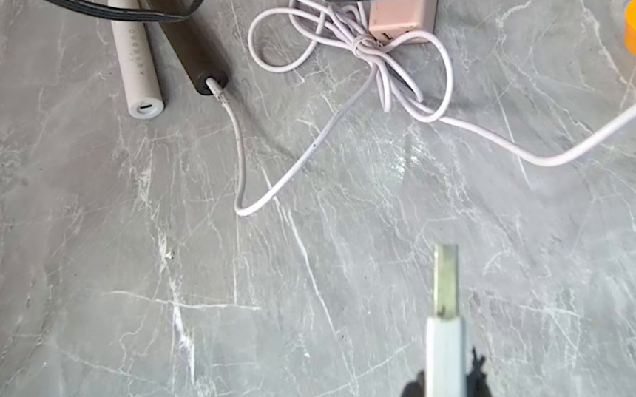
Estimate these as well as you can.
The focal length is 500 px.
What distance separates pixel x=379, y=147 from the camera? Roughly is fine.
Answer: About 33 centimeters.
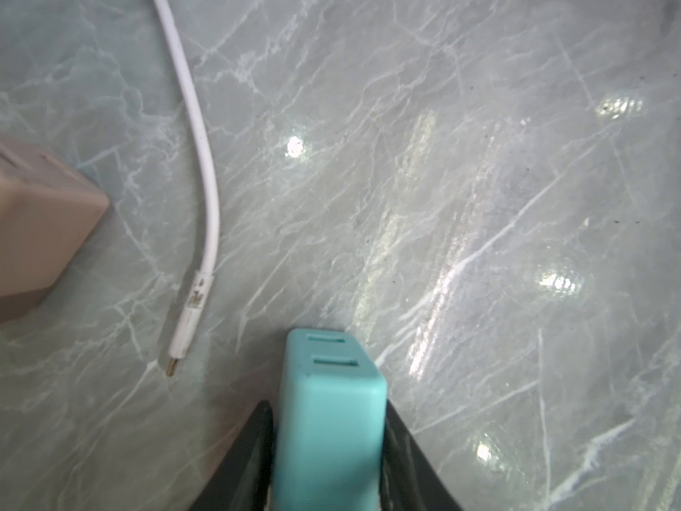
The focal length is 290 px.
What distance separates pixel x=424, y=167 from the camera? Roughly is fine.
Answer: About 11 centimeters.
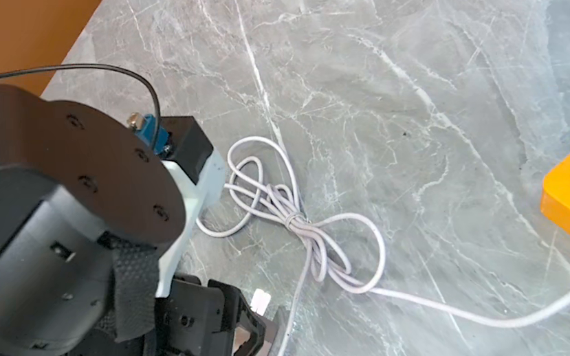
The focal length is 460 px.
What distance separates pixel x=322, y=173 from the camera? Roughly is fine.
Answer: About 41 centimeters.
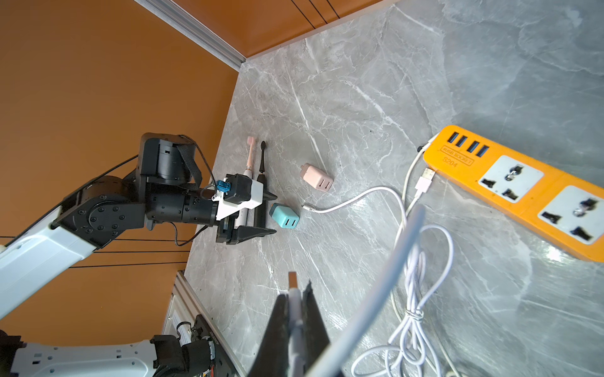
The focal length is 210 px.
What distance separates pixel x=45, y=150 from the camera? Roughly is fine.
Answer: About 49 centimeters.
